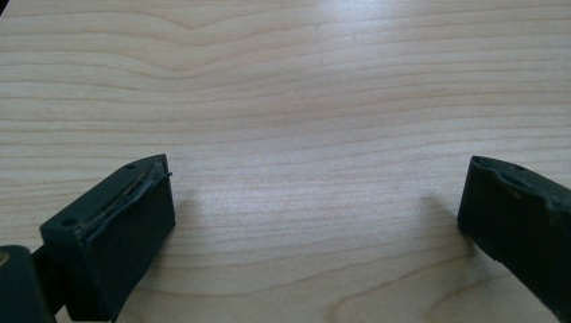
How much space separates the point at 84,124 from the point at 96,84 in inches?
0.73

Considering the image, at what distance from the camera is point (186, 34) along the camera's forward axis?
12.4 cm

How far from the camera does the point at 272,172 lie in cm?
9.6

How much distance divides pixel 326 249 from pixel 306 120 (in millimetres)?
45

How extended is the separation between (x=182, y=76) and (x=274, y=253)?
3.02 inches

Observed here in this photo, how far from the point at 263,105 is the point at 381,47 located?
56 millimetres

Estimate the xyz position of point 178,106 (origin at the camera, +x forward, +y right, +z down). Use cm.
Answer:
(10.8, -4.0, -2.0)

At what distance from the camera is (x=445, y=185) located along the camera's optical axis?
94mm

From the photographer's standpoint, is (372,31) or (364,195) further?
(372,31)

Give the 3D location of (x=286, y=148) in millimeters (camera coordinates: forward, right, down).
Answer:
(100, 0, -4)

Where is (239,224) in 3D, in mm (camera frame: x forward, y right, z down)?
(88, -14, 19)

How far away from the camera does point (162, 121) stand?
0.344 feet

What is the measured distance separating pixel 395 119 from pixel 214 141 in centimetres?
6.5

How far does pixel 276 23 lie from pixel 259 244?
0.308 ft

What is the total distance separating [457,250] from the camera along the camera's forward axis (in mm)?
85

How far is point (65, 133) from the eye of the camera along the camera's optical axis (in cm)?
10.1

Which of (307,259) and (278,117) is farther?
(278,117)

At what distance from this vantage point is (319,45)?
0.395ft

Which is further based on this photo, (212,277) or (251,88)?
(251,88)

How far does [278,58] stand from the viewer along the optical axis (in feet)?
0.387

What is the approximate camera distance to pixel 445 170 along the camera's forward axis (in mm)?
97
